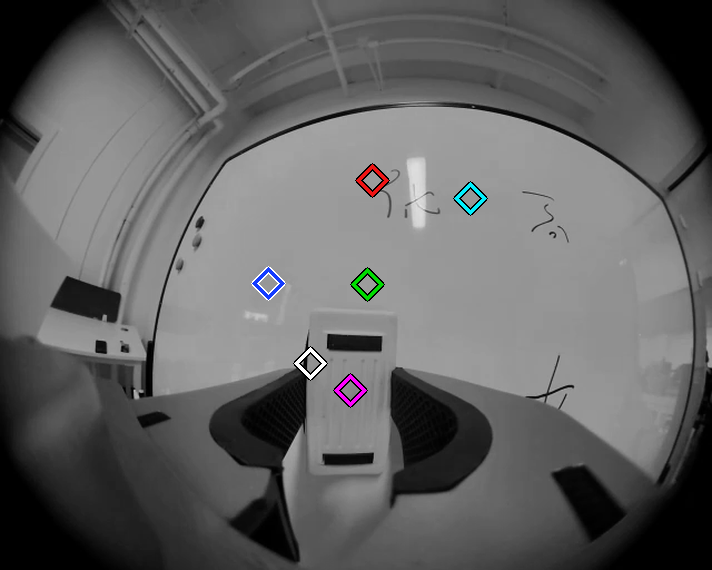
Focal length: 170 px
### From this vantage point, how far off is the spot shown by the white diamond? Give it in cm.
8.8

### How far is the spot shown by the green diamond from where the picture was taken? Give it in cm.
12.1

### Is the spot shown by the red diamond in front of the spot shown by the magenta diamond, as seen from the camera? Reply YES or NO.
NO

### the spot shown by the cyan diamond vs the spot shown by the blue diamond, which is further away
spot shown by the blue diamond

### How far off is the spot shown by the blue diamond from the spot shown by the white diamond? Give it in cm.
9.8

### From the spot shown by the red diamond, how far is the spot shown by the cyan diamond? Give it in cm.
9.1

